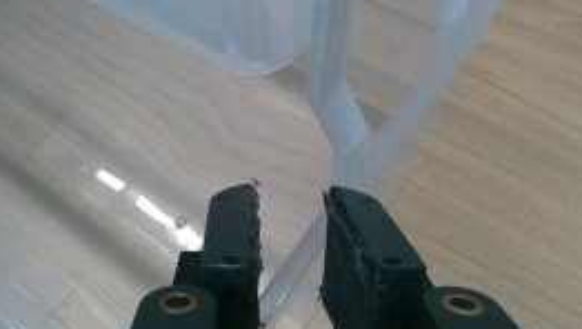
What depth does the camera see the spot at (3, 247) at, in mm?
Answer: 218 mm.
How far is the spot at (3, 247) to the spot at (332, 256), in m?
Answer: 0.191 m.
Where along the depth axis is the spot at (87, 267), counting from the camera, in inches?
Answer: 8.3 in.
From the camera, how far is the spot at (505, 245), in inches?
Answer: 8.5 in.
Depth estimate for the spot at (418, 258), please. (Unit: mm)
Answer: 79 mm.
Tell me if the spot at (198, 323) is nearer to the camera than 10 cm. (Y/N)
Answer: Y.
